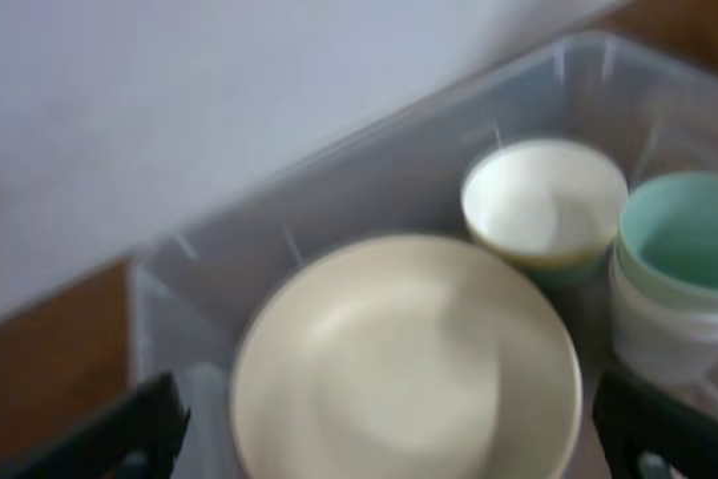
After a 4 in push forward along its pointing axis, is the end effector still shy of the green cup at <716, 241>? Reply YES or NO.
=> YES.
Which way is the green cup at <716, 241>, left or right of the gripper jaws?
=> Right.
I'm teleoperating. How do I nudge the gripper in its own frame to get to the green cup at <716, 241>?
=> 7.3 in right, 1.4 in down and 5.9 in forward.
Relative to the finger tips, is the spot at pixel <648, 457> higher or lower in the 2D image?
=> Lower.
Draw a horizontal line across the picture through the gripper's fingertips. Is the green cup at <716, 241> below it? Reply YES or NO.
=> NO.
